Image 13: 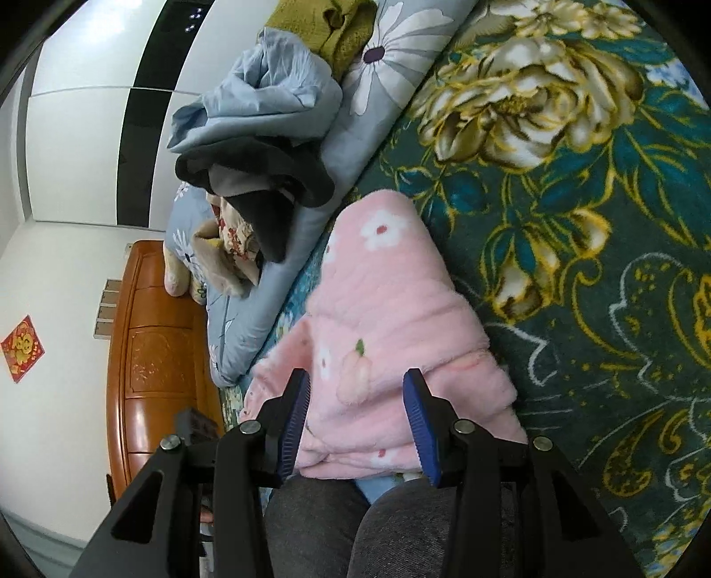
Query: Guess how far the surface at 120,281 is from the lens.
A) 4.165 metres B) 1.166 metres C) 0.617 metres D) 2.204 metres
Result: B
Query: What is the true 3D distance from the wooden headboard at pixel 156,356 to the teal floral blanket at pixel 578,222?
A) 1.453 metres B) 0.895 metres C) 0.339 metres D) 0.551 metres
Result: A
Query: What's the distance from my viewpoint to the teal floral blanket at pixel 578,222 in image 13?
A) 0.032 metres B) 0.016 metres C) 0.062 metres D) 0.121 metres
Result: D
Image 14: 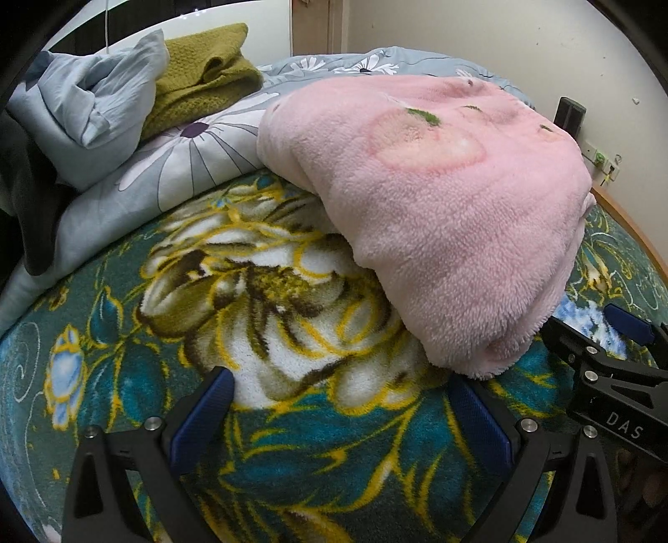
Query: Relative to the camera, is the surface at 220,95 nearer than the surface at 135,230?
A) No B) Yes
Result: A
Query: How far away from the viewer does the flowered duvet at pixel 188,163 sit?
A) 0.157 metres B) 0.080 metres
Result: A
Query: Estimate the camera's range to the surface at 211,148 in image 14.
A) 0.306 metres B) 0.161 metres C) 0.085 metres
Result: B
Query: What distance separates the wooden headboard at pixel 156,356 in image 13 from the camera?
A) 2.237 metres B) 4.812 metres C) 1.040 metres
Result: C
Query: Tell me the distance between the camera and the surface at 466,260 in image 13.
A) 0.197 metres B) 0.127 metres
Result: A
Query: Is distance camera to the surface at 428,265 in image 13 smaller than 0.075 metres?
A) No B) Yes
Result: A
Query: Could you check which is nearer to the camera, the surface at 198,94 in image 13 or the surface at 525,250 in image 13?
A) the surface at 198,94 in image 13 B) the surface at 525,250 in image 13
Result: B
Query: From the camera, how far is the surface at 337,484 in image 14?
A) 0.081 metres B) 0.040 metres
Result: A
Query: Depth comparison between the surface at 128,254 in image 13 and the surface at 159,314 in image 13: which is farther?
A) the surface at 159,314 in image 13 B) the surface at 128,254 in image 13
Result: B
